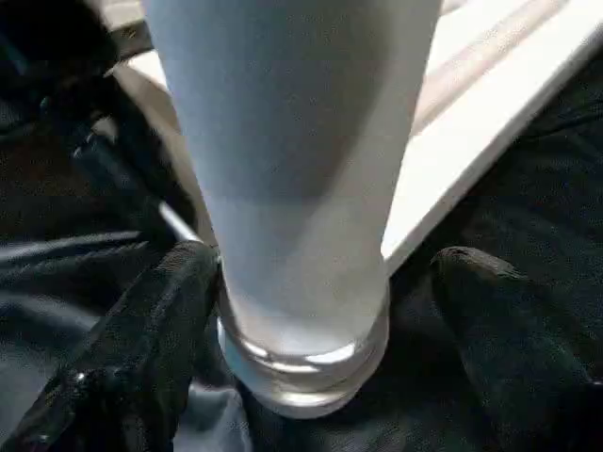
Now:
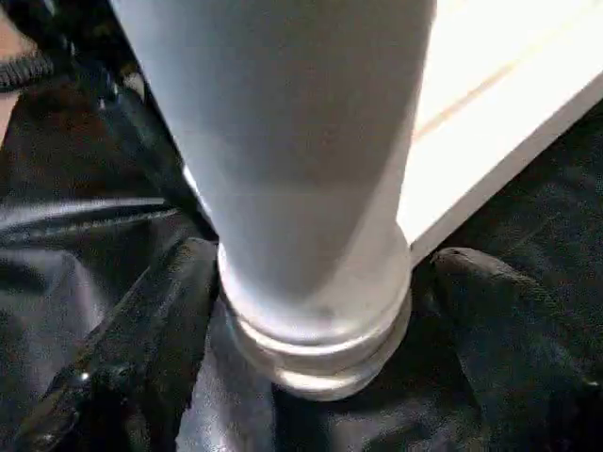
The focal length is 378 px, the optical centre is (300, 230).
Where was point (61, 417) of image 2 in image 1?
on the gripper
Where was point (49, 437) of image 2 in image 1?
on the gripper
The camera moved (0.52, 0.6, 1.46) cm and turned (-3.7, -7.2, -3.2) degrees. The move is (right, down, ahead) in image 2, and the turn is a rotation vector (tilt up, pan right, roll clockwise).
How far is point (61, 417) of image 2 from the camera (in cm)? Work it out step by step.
Match in image 1: it moves with the camera, so can't triangulate
Depth by eye ~ 5.6 cm
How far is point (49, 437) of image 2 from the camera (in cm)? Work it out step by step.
Match in image 1: it moves with the camera, so can't triangulate
Depth by eye ~ 5.5 cm
